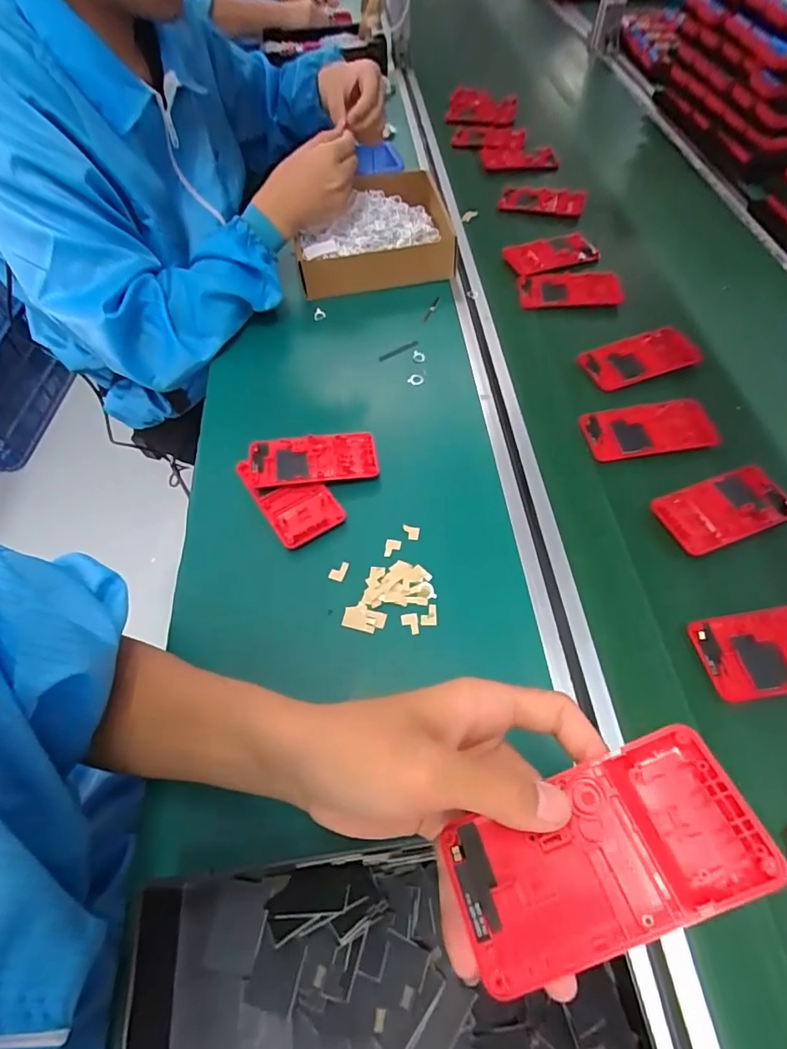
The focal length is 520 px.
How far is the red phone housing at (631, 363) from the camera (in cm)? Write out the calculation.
Opposite edges: (587, 375), (691, 342)
True size ≈ 12.3 cm
Size in the image = √((691 - 587)² + (375 - 342)²) = 109 px
Depth = focal length · true size / size in the image = 520 · 12.3 / 109 = 58.7 cm
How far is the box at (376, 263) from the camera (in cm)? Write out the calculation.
Opposite edges: (295, 245), (451, 221)
True size ≈ 21.4 cm
Size in the image = √((451 - 295)² + (245 - 221)²) = 158 px
Depth = focal length · true size / size in the image = 520 · 21.4 / 158 = 70.4 cm
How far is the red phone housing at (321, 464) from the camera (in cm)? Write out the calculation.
Opposite edges: (248, 465), (376, 454)
True size ≈ 12.6 cm
Size in the image = √((376 - 248)² + (465 - 454)²) = 128 px
Depth = focal length · true size / size in the image = 520 · 12.6 / 128 = 51.2 cm
